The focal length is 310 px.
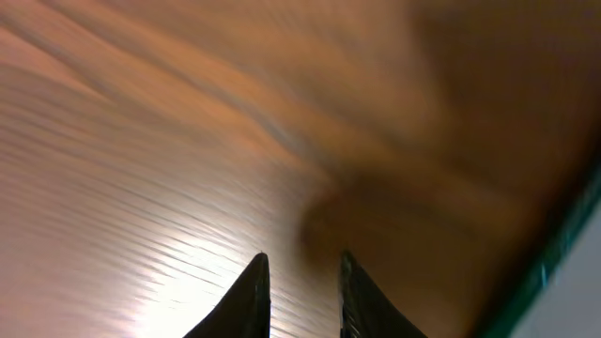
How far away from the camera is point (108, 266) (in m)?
0.13

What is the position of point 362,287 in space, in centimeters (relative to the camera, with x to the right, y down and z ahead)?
(1.5, 2.8, 7.0)

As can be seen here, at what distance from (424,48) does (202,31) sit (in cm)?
9.1

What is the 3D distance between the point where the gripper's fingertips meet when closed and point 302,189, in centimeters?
3.8

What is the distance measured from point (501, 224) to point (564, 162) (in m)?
0.03

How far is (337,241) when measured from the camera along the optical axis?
12.0 centimetres

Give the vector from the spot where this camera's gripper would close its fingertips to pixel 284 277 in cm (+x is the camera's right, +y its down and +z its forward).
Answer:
(-0.5, 0.9, 2.7)

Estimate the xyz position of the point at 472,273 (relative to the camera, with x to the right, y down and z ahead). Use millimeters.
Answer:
(67, 41, 116)

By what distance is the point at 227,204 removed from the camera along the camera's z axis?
124mm

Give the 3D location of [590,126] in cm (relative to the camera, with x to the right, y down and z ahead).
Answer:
(11.1, -1.6, 11.5)

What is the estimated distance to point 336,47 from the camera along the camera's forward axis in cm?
12.3

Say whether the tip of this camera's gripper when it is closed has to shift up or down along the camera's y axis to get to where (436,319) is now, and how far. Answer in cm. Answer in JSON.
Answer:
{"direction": "down", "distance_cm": 2.4}

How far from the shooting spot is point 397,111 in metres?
0.12

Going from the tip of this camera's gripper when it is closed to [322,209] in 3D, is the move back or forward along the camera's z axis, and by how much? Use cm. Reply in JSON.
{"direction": "forward", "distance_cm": 2.6}

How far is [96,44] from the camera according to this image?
13.1cm

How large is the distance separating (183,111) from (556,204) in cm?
15.1

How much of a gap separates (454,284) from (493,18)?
10.5cm

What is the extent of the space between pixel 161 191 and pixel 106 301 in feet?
0.17

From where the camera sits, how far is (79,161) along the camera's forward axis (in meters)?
0.13

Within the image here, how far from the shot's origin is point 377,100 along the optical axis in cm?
12.1

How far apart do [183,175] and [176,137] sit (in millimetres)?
16

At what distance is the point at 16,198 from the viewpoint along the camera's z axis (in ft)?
0.43
